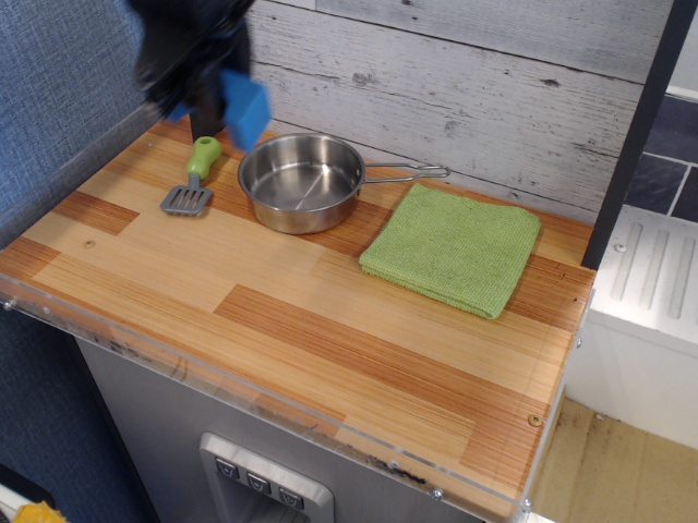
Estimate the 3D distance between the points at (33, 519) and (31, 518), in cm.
0.1
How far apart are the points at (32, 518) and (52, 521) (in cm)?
0.8
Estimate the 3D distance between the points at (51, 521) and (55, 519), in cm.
0.1
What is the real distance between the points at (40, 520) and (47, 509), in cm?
0.4
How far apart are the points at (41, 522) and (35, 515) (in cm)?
0.4
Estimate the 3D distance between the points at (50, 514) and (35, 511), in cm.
0.6
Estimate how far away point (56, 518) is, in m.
0.249
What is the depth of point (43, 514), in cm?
25.0
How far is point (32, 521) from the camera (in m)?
0.249
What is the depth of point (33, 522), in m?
0.248
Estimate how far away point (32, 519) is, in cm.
24.9
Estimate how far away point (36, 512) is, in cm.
25.1
